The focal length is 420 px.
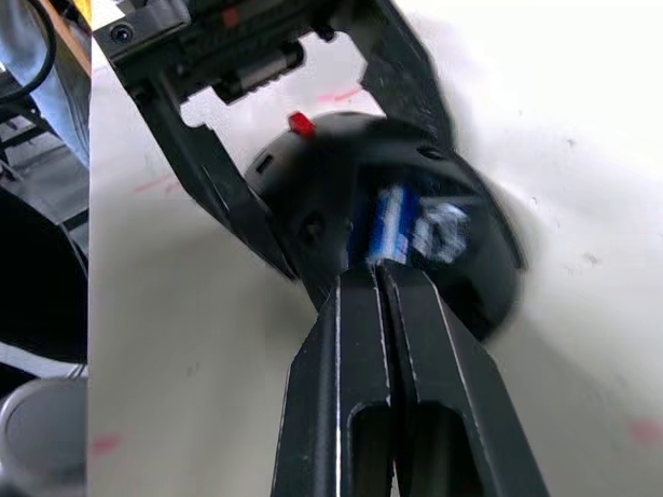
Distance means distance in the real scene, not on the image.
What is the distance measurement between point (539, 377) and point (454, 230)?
4.1cm

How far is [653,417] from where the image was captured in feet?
0.289

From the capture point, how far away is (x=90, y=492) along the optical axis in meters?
0.109

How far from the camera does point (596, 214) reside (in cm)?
12.3

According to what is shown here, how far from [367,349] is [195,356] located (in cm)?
8.1

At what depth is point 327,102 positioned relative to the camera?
0.647 ft

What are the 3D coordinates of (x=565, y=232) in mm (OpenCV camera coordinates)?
(69, -5, 122)

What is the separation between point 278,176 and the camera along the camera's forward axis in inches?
5.27

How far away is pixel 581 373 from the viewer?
0.097 metres

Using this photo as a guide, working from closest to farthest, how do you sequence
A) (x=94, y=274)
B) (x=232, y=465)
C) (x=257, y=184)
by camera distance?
1. (x=232, y=465)
2. (x=257, y=184)
3. (x=94, y=274)

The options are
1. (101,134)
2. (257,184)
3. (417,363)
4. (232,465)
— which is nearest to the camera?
(417,363)

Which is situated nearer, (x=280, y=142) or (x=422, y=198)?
(x=422, y=198)

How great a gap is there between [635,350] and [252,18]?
138 millimetres

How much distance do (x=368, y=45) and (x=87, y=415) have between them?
148 millimetres

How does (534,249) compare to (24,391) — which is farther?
(24,391)

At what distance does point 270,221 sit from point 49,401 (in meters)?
0.253

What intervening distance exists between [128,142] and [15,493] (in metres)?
0.212

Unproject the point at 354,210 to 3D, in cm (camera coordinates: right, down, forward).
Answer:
(0.6, -1.0, 11.5)

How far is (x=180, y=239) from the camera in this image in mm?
164

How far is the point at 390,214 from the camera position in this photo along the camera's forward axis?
11.6cm

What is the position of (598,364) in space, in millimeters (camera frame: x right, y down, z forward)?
(63, 27, 97)

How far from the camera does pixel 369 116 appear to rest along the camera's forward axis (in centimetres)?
14.4

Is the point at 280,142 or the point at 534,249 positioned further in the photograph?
the point at 280,142
